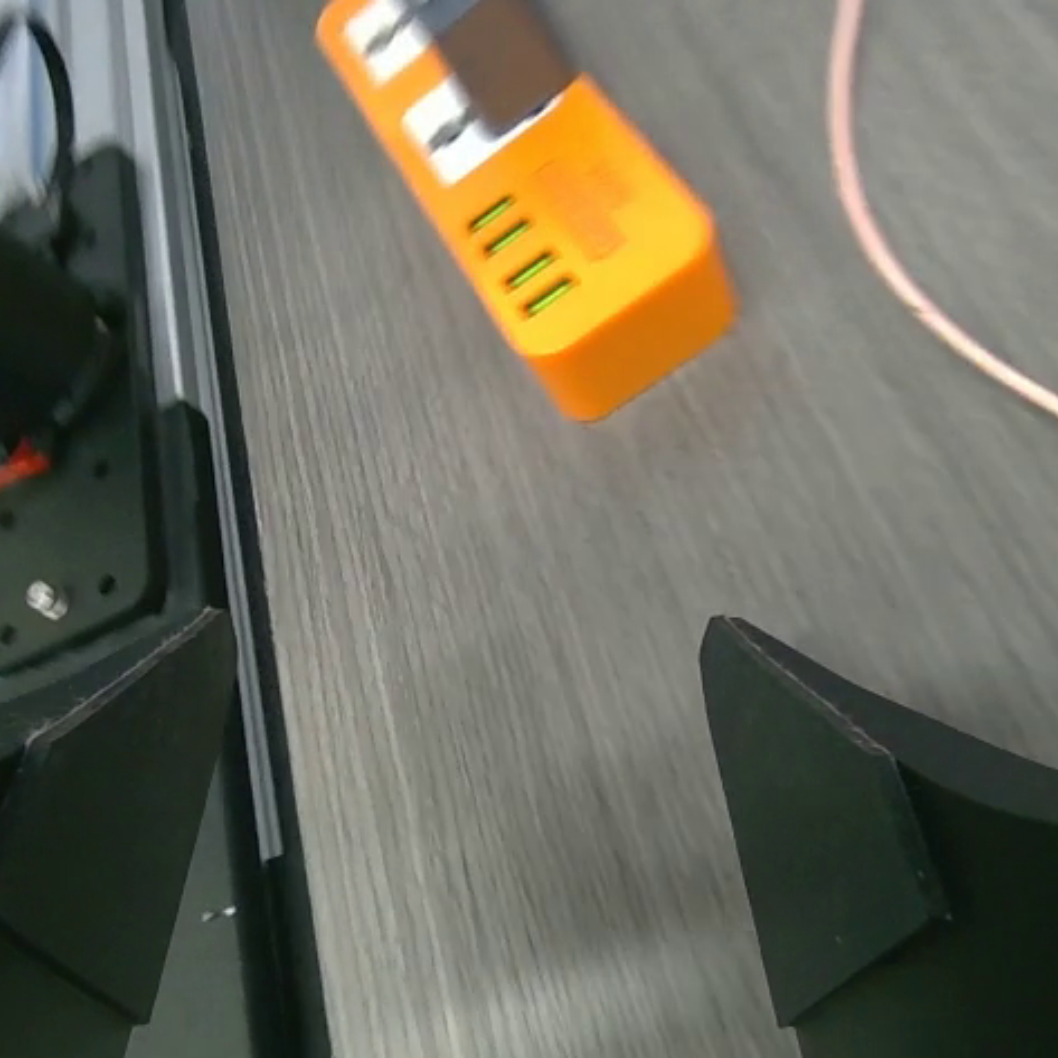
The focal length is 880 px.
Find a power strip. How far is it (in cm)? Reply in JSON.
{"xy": [587, 247], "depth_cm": 19.1}
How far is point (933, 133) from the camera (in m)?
0.198
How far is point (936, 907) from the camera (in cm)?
7.4
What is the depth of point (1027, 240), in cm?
18.1
